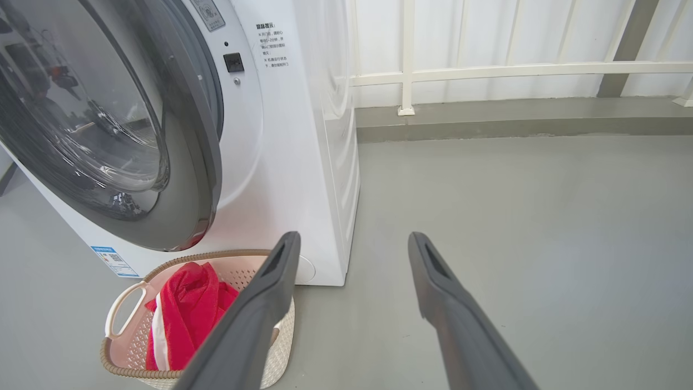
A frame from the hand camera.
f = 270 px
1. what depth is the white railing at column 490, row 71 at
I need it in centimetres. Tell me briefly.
122.5cm or so.
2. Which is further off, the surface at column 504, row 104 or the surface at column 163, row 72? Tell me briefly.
Looks like the surface at column 504, row 104.
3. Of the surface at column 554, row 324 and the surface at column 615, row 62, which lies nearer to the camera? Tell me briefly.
The surface at column 554, row 324 is closest.
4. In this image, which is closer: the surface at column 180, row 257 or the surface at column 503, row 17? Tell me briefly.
The surface at column 180, row 257, it seems.
